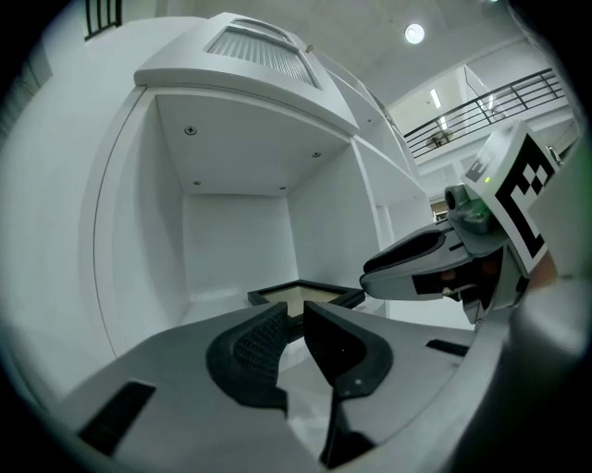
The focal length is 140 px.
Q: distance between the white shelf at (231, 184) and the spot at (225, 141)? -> About 11.7 centimeters.
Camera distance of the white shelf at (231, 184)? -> About 25.9 centimeters.
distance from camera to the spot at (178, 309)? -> About 15.6 centimeters.
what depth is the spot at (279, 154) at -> About 20.3 centimeters.
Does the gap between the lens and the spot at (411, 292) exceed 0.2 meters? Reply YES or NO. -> NO.
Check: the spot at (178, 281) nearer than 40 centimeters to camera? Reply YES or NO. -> YES.
